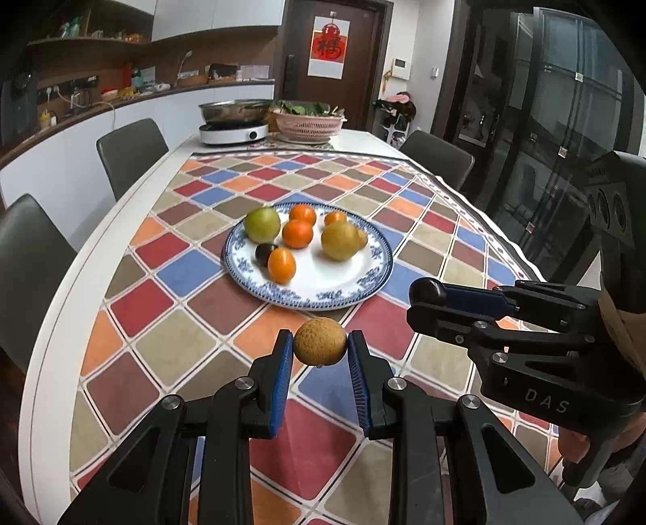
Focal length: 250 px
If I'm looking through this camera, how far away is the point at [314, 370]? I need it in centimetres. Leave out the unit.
20.8
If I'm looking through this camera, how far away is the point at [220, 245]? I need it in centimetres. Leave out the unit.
31.9
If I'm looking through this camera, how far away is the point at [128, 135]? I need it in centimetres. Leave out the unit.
57.5
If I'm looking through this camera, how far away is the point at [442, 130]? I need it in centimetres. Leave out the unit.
157.5
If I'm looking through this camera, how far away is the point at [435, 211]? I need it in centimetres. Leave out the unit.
48.6
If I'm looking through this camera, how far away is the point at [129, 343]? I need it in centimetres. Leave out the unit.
19.1
